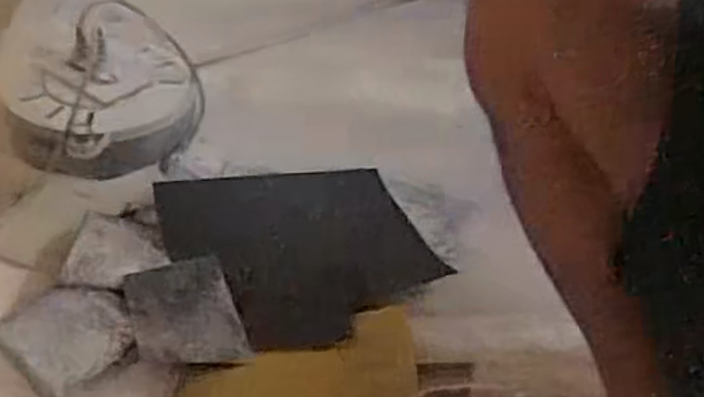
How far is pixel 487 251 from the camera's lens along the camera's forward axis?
0.916m

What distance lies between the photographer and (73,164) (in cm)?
98.5

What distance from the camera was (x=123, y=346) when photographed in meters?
0.778

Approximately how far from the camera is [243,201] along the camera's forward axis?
3.073ft

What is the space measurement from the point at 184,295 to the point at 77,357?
0.116m

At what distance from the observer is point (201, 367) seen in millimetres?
767

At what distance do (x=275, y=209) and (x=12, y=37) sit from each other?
385 mm

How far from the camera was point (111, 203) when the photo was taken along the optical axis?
3.087 feet

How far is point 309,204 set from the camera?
96.8cm

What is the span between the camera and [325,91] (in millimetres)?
1194

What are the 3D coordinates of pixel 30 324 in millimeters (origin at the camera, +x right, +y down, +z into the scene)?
(-297, 116, 788)

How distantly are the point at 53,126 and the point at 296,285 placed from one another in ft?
1.100

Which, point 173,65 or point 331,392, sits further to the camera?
point 173,65

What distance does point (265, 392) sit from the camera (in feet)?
2.471

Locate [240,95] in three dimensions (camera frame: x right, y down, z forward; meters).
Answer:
(-0.151, -0.140, 1.160)

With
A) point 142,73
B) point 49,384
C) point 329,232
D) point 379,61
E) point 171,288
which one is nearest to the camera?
point 49,384

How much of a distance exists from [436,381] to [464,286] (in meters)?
0.149

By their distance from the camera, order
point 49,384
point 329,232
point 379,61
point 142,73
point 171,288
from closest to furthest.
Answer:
point 49,384
point 171,288
point 329,232
point 142,73
point 379,61

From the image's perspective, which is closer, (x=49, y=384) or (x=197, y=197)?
(x=49, y=384)

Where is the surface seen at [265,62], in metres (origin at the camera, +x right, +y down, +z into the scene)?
(-0.120, -0.186, 1.177)

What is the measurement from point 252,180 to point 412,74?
0.367 m

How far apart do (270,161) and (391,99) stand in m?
0.236

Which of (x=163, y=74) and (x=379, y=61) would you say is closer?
(x=163, y=74)
